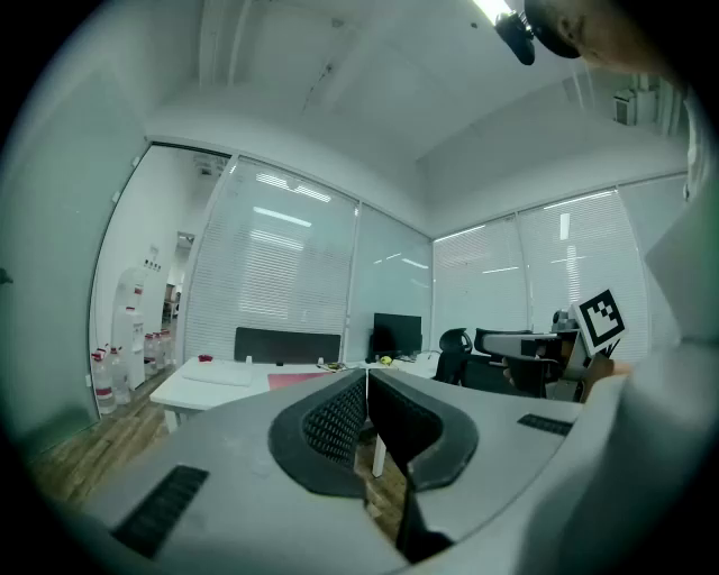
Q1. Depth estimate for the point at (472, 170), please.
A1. It's about 5.9 feet away.

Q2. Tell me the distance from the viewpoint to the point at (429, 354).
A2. I'd estimate 6.1 feet.

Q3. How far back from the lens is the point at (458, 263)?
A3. It's roughly 6.3 feet from the lens.

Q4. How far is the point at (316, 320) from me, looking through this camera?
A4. Its depth is about 4.3 feet.

